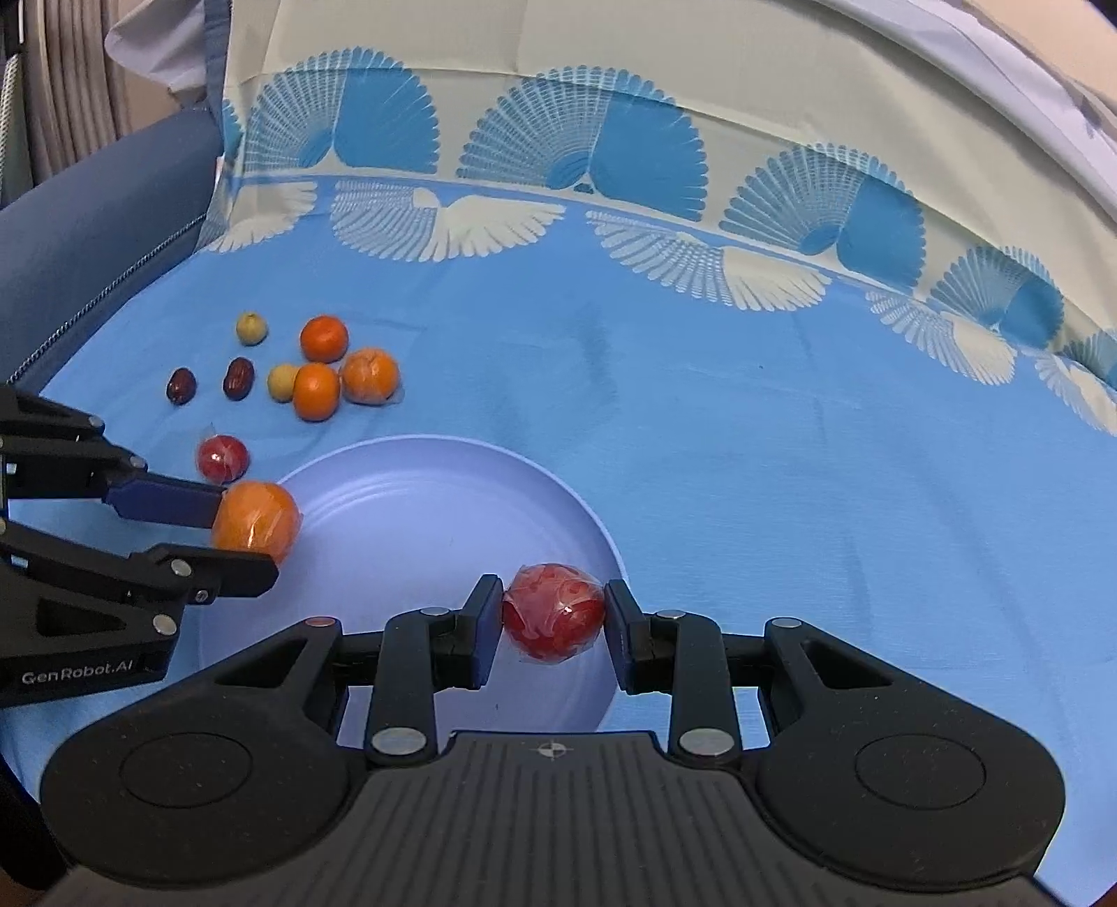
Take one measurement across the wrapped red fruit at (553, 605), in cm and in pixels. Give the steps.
Actual size ~ 2.8 cm
Opposite edges: (545, 661), (560, 564)
Apparent size = sqrt((560 - 545)**2 + (661 - 564)**2) = 98 px
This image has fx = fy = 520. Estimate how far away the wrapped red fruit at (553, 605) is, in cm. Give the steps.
Depth = focal length * actual size / apparent size = 520 * 2.8 / 98 = 14.9 cm
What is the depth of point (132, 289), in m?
0.396
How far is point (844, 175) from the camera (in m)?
0.463
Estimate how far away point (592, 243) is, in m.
0.494
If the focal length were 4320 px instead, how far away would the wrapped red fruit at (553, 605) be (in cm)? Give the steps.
Depth = focal length * actual size / apparent size = 4320 * 2.8 / 98 = 123.4 cm
